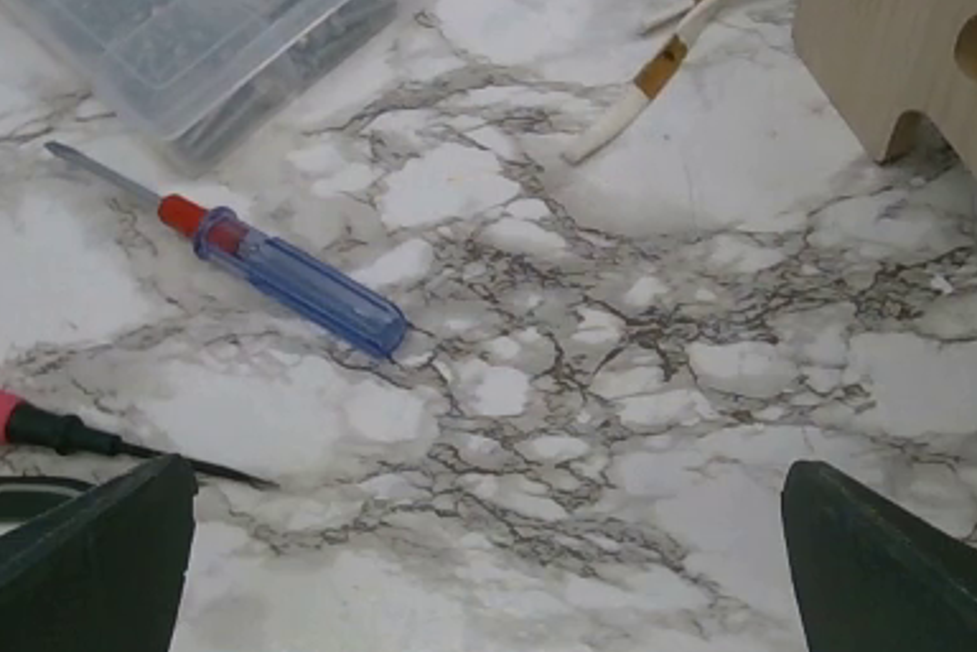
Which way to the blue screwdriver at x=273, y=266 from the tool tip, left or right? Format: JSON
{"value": "left"}
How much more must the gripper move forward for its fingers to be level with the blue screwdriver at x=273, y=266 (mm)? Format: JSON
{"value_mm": 199}
